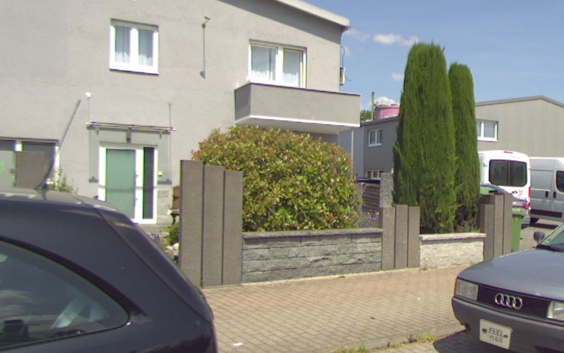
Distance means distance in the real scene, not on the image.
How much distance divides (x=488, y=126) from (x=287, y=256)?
103 feet

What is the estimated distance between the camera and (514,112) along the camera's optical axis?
3697 centimetres

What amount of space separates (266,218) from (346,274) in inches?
55.0

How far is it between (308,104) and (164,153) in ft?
13.5

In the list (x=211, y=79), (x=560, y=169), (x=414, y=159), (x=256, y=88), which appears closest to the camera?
(x=414, y=159)

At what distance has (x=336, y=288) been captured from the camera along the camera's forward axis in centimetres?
753

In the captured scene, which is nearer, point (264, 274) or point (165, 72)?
point (264, 274)

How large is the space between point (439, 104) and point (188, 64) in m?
8.79

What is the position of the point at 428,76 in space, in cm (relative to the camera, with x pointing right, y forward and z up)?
(262, 1030, 172)

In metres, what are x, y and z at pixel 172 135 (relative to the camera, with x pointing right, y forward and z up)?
(-2.91, 16.88, 1.05)

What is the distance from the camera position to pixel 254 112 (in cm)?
1606

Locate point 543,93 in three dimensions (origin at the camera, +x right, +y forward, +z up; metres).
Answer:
(17.70, 37.90, 5.48)

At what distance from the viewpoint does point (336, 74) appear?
729 inches

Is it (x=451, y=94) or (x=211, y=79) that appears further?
(x=211, y=79)

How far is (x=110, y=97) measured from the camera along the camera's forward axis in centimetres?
1640

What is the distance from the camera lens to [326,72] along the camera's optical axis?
18437 mm

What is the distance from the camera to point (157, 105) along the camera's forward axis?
55.0 feet

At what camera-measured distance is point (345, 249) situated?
29.0 ft

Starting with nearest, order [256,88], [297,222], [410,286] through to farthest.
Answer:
1. [410,286]
2. [297,222]
3. [256,88]

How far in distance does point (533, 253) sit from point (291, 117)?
38.7ft

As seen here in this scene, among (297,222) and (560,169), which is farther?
(560,169)

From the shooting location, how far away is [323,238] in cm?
863

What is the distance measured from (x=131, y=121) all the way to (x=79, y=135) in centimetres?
129
